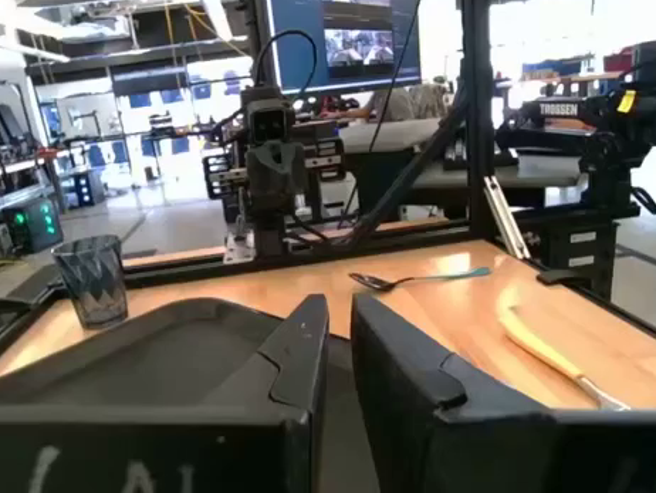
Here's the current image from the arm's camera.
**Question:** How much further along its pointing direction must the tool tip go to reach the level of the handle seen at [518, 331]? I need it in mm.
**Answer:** around 324 mm

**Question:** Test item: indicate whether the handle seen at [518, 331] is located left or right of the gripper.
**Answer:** right

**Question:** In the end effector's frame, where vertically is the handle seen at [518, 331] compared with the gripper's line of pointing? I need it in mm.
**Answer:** down: 197 mm

